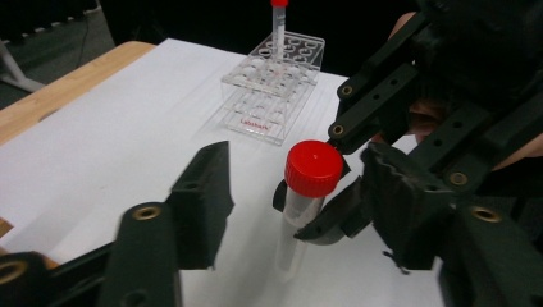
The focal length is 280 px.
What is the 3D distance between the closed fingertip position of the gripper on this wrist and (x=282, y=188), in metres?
0.021

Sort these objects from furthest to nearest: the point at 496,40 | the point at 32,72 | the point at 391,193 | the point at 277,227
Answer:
the point at 32,72, the point at 277,227, the point at 496,40, the point at 391,193

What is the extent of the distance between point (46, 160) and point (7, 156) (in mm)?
45

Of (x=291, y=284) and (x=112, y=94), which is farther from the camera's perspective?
(x=112, y=94)

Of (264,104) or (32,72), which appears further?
(32,72)

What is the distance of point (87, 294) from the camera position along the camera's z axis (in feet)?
0.203

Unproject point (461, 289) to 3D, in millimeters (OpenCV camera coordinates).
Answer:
(41, 29, 60)

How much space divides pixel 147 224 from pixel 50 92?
0.493 metres

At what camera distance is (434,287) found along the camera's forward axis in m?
0.229

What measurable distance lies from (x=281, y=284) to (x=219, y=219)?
16.3cm

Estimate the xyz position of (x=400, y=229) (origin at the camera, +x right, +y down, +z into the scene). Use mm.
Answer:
(34, 20, 74)

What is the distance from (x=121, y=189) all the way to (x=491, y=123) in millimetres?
303

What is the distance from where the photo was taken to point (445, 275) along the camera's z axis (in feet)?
0.217

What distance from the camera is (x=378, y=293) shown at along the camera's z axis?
225 mm

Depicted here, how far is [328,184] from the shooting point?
10.2 cm

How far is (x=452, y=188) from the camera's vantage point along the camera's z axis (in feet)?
0.337

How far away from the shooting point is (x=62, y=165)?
303 millimetres

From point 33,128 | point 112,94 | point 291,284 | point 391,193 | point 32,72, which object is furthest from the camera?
point 32,72

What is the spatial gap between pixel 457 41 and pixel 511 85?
1.20 inches

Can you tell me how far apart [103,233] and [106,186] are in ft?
0.185

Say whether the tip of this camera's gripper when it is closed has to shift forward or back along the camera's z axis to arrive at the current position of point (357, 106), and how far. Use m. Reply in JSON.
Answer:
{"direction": "forward", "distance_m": 0.023}

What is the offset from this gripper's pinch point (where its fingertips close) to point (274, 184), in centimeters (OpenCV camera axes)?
(-0.6, 2.6, 18.7)

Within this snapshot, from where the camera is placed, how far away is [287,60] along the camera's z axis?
1.163ft

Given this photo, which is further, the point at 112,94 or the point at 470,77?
the point at 112,94

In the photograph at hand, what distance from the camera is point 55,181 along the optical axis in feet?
0.945

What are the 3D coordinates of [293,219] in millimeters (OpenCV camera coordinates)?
(10, 29, 125)

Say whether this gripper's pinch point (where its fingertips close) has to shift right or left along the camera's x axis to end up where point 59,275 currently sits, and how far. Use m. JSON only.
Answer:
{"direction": "left", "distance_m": 0.057}
